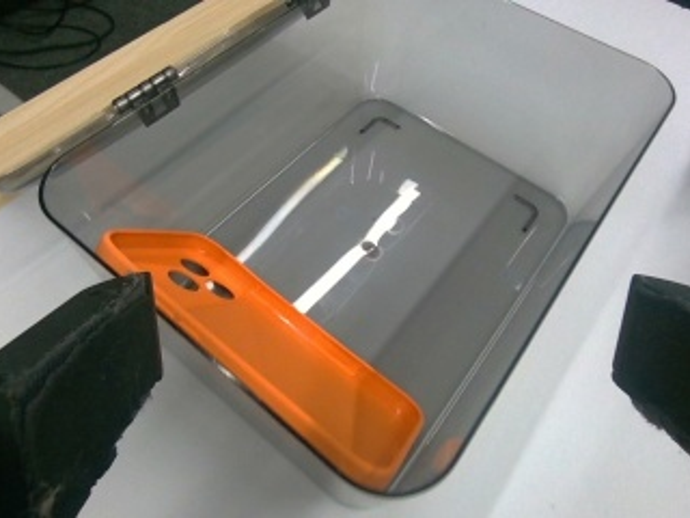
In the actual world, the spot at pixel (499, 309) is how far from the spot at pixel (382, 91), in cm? 17.7
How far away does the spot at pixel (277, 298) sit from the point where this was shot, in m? 0.244
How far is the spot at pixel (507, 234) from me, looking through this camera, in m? 0.286
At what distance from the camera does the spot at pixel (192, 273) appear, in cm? 24.2
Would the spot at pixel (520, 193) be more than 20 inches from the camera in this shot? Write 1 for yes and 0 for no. 0
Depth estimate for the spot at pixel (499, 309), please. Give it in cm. 26.0
